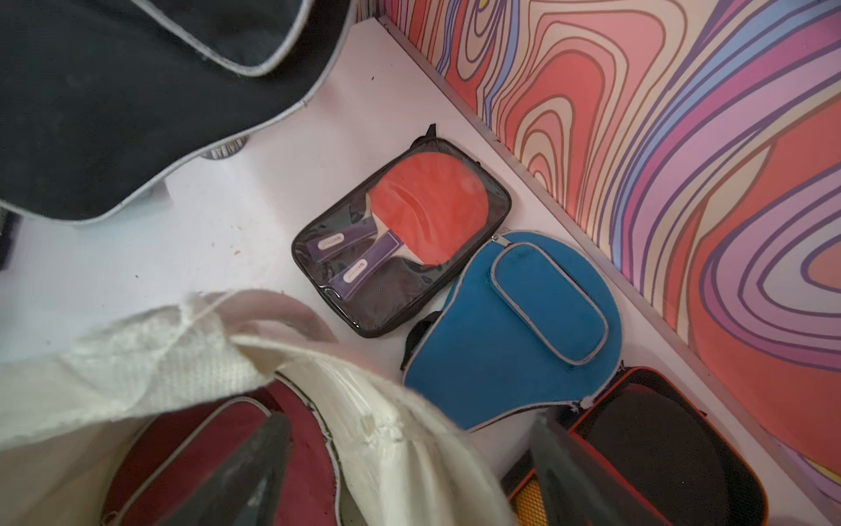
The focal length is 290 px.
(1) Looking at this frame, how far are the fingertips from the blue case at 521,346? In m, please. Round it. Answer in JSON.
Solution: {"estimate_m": 0.29}
